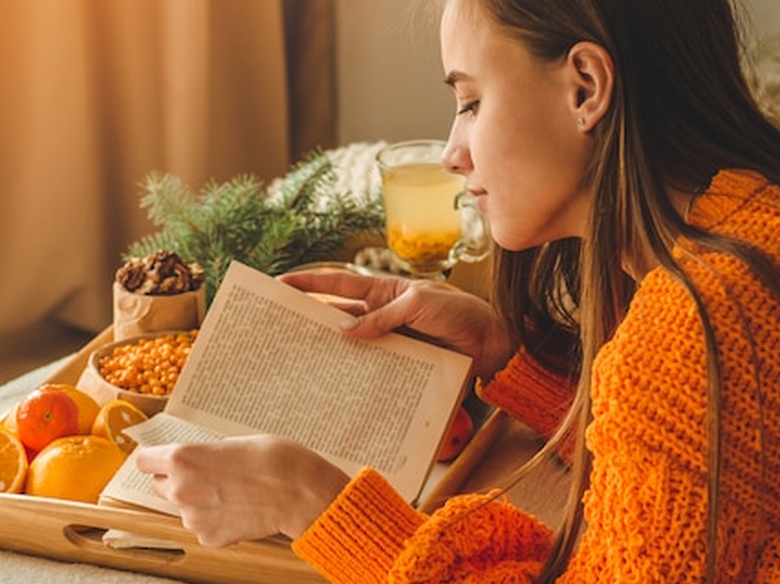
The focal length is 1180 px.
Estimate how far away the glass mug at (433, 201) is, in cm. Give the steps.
Edge pixels: (383, 147), (446, 278)
Actual size ≈ 17.2 cm
Size in the image = √((446 − 383)² + (278 − 147)²) = 145 px
Distance from the camera = focal length × actual size / size in the image = 1180 × 17.2 / 145 = 140.0 cm
